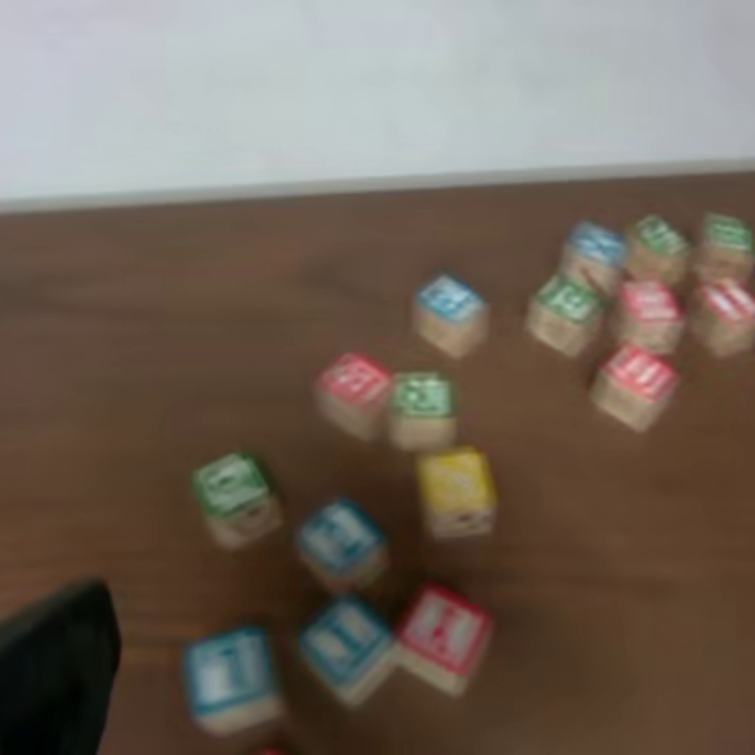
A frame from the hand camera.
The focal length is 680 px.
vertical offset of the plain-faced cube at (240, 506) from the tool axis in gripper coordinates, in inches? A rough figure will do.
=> down 5 inches
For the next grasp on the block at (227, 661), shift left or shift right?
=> left
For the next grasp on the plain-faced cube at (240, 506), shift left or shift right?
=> left
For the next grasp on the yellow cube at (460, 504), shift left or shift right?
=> right
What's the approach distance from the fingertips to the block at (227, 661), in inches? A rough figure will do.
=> 5 inches
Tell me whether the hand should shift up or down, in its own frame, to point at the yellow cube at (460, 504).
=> down
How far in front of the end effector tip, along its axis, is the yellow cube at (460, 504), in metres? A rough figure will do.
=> 0.20 metres
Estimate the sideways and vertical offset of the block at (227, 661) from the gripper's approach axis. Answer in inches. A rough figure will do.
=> left 3 inches; down 6 inches
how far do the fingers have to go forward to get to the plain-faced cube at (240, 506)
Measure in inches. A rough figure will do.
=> 8 inches
